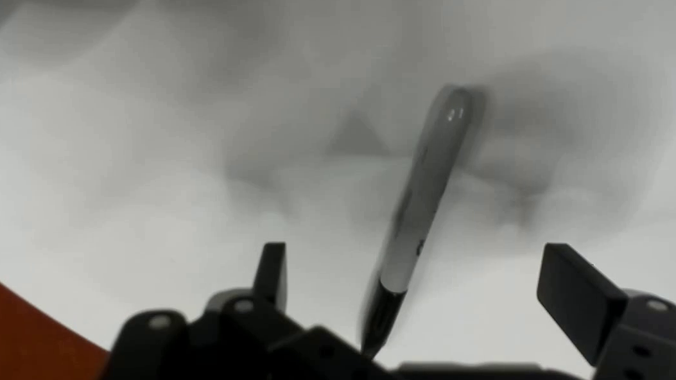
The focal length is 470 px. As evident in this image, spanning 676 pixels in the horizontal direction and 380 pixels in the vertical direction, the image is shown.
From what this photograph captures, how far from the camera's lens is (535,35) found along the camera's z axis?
0.477ft

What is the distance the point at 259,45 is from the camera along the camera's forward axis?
0.149 metres

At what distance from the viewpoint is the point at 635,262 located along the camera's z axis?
0.194m

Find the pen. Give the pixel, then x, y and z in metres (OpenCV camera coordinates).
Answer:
[423, 206], at (0.031, 0.006, 0.174)

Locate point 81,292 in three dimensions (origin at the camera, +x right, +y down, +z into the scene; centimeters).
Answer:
(-11.9, 4.8, 21.3)

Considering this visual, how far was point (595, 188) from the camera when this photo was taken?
0.574ft

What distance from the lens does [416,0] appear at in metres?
0.141

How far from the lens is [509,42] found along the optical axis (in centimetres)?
14.7

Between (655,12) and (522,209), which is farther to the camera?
(522,209)

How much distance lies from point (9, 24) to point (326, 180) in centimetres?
11.3

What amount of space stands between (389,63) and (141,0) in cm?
7.7

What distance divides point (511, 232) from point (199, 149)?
12.4cm

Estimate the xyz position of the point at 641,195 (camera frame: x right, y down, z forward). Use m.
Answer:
(0.111, 0.002, 0.176)

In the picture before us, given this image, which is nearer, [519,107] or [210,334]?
[210,334]

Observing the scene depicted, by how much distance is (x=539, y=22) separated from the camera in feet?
0.471

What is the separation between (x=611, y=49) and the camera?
14.7cm

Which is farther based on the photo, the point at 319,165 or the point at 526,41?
the point at 319,165

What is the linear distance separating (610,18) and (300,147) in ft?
0.336
